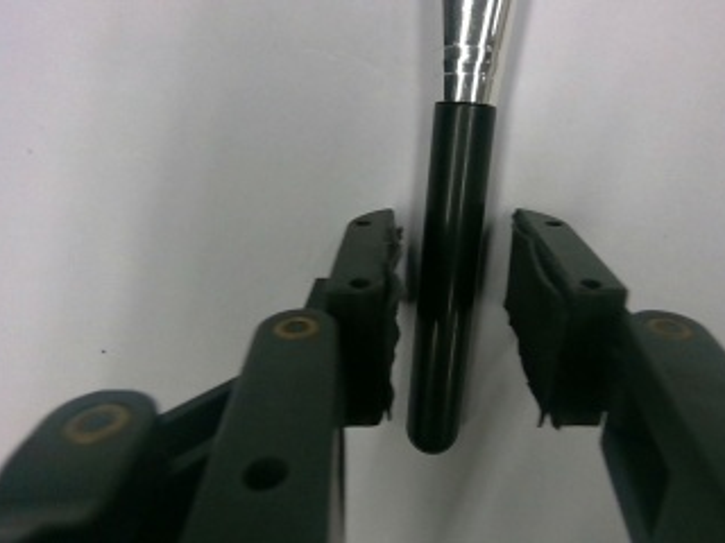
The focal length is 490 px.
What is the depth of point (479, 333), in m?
0.117
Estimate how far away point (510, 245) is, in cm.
10.8
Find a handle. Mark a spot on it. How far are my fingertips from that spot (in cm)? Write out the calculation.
Where the fingertips would meet: at (441, 250), depth ≈ 10.8 cm
Handle: at (449, 281), depth ≈ 9.6 cm
Ahead = object depth − fingertip depth = 9.6 − 10.8 = -1.2 cm
Right of the fingertips ≈ 0.1 cm
Down from the fingertips ≈ 0.7 cm
Total distance = √(ahead² + right² + down²) = √((-1.2)² + 0.1² + 0.7²) = 1.4 cm
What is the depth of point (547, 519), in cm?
13.0
